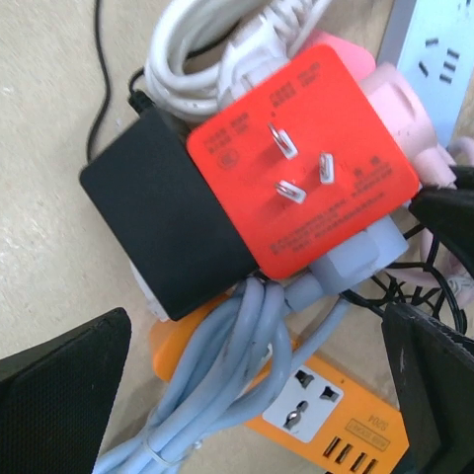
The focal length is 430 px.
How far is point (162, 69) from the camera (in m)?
0.17
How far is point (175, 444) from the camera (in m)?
0.16
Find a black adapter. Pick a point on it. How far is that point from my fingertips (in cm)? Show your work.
Where the fingertips would meet: pixel (263, 310), depth ~ 14.8 cm
Black adapter: pixel (147, 188), depth ~ 14.8 cm
Forward = object depth - fingertip depth = 14.8 - 14.8 = 0.0 cm
Right of the fingertips ~ -4.1 cm
Down from the fingertips ~ -4.3 cm
Straight-line distance = sqrt(forward**2 + right**2 + down**2) = sqrt(0.0**2 + (-4.1)**2 + (-4.3)**2) = 5.9 cm
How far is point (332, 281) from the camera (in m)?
0.15
